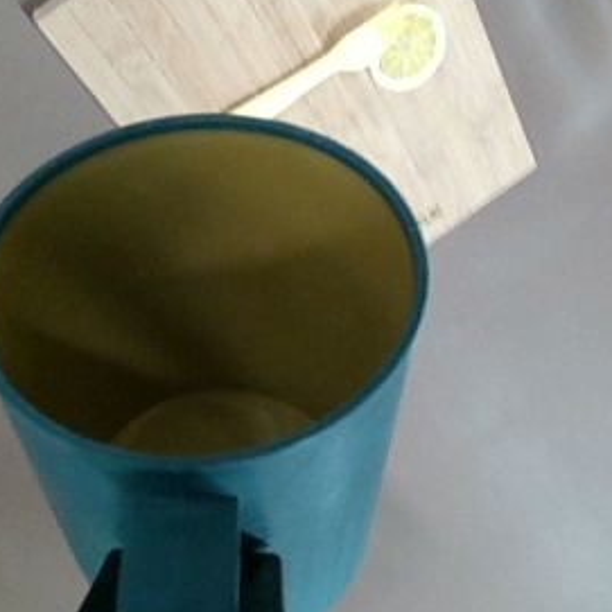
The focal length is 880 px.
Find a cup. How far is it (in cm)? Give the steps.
Position in the image: (195, 294)
Edges: (125, 130), (333, 600)
Size in the image = √((333 - 125)² + (600 - 130)²) = 514 px
True size ≈ 10.3 cm
Distance = focal length · true size / size in the image = 880 · 10.3 / 514 = 17.6 cm
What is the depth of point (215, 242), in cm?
18.5
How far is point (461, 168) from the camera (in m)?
0.67
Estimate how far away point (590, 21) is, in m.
0.64
